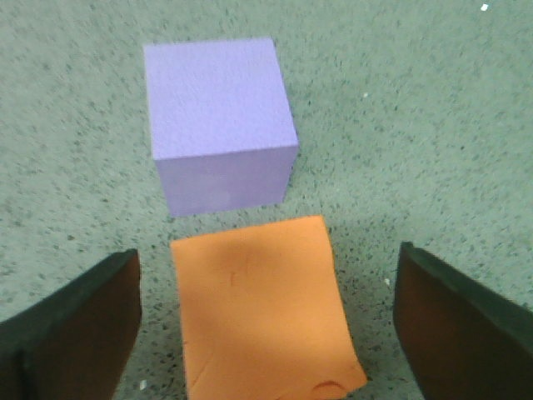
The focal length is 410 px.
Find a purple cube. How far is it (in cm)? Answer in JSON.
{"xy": [225, 139], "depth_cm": 17.1}
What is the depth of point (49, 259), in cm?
20.1
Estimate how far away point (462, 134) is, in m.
0.259
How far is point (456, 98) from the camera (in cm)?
27.2
